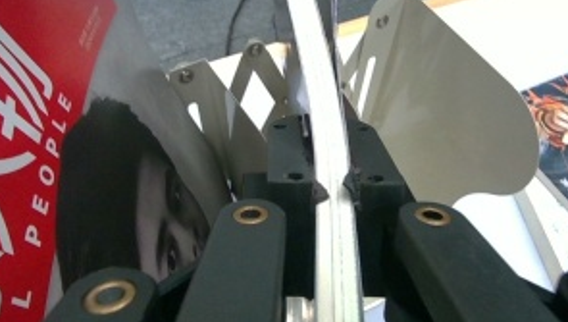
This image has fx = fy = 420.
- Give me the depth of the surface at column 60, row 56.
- 14.2 centimetres
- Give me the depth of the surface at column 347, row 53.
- 47.8 centimetres
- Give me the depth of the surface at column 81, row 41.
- 15.4 centimetres
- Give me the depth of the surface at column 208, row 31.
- 148.0 centimetres
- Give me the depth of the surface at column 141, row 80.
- 19.9 centimetres
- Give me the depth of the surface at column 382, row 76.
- 32.4 centimetres
